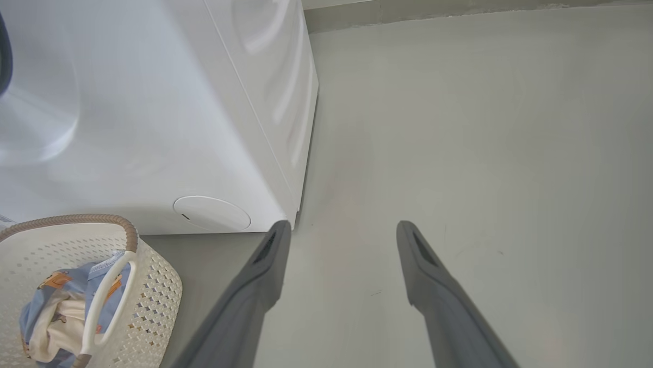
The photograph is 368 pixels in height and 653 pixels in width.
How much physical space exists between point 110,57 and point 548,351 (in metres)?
0.514

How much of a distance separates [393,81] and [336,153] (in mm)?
259

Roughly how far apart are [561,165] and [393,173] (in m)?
0.276

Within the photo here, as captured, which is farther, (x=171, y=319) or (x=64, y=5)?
(x=171, y=319)

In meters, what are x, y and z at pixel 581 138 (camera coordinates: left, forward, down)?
(-0.454, 0.453, -0.082)

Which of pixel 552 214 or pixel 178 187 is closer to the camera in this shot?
pixel 178 187

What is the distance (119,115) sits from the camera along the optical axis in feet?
0.804

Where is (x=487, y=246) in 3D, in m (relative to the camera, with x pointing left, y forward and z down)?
(-0.230, 0.374, 0.089)

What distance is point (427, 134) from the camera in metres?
0.521

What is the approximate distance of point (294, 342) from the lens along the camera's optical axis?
34.7 cm

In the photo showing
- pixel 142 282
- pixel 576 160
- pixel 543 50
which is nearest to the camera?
pixel 142 282

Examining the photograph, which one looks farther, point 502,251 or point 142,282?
point 502,251

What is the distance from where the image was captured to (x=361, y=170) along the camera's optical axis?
0.497m

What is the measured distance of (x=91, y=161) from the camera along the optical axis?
306mm

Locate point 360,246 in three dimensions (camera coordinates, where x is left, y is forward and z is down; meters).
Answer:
(-0.052, 0.407, 0.095)

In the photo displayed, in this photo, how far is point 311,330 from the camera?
13.84 inches

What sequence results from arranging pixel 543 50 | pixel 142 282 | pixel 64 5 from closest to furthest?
pixel 64 5
pixel 142 282
pixel 543 50

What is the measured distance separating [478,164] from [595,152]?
0.196m

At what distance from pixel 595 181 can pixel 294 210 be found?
478 mm

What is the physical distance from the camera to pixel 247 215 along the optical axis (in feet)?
1.277

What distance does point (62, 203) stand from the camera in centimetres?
39.5

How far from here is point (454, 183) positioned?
1.463ft

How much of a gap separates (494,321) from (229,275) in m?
0.371
